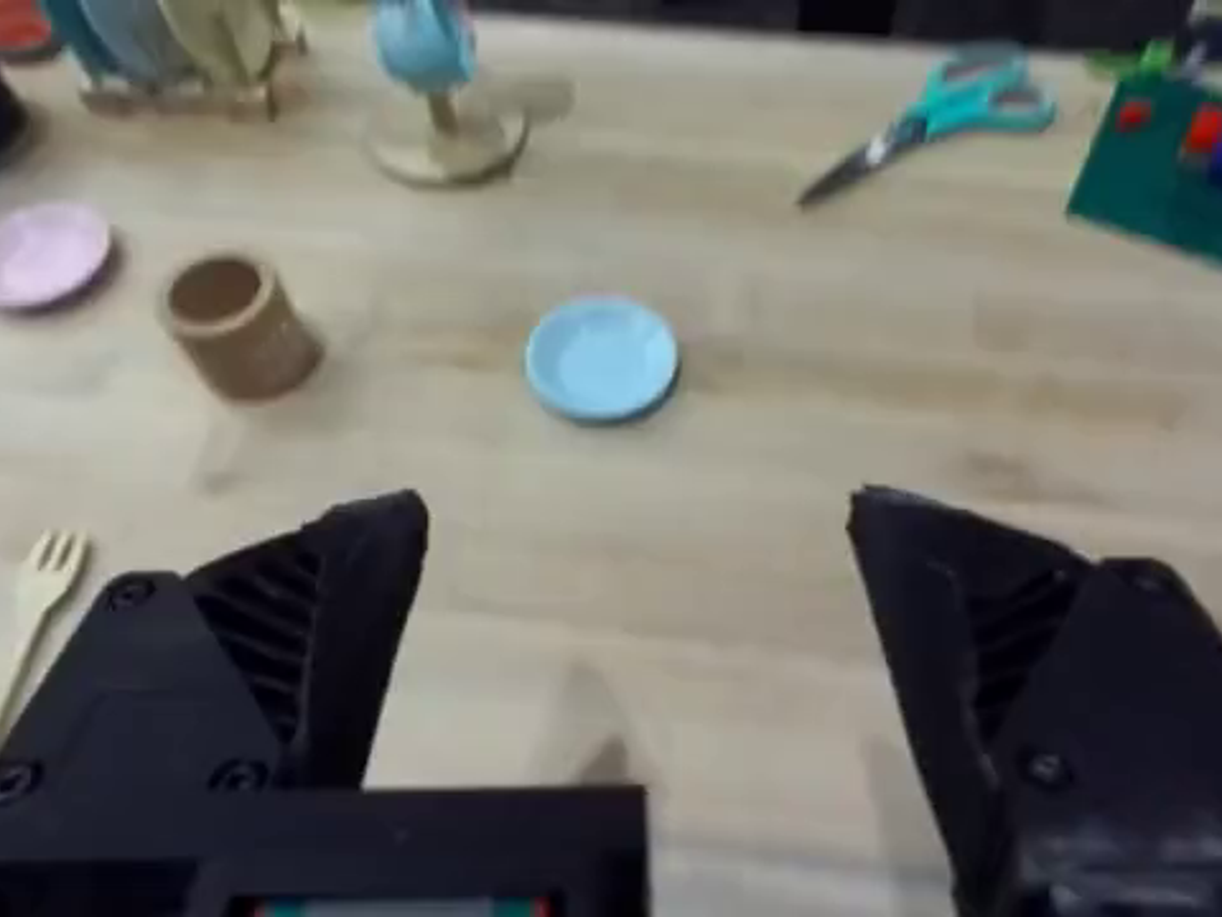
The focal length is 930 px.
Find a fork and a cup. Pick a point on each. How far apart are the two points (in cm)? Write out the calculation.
Fork: at (52, 564), depth ≈ 43.6 cm
Cup: at (227, 317), depth ≈ 48.2 cm
Gap across the image ≈ 13.7 cm
Depth gap = 48.2 - 43.6 = 4.6 cm
Total distance = √(gap across the image² + depth gap²) = √(13.7² + 4.6²) = 14.5 cm
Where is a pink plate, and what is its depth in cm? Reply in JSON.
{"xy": [36, 255], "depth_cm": 53.4}
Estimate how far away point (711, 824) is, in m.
0.38
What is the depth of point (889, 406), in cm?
48.1
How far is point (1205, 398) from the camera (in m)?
0.48
